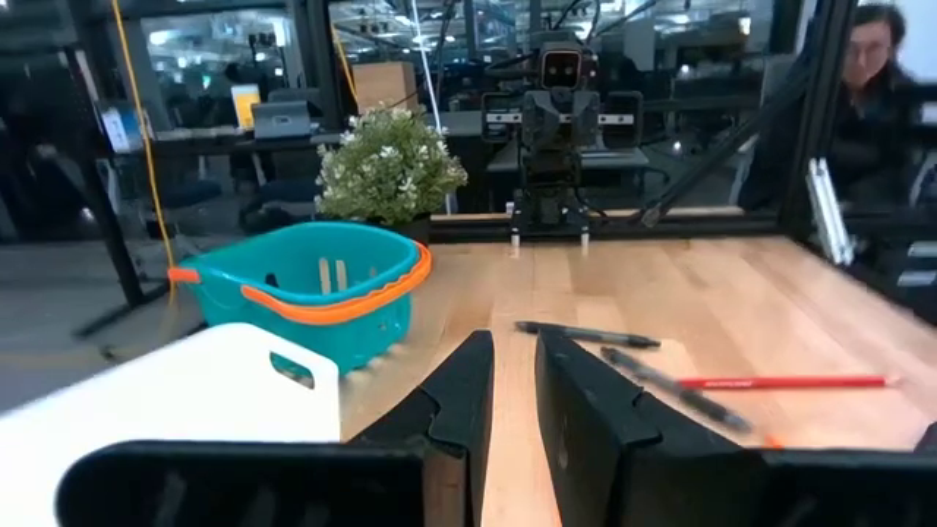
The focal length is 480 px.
**Question:** Current distance from fingertips to the red pencil near (851, 381)?
**Answer:** around 0.401 m

**Question:** image from the wrist: is it up or down to get on the black pen near (704, 404)
**Answer:** down

**Question:** Tell me the distance between the camera and the black pen near (704, 404).
**Answer:** around 0.352 m

**Question:** can u tell if the black pen near (704, 404) is left or right of gripper
**Answer:** right

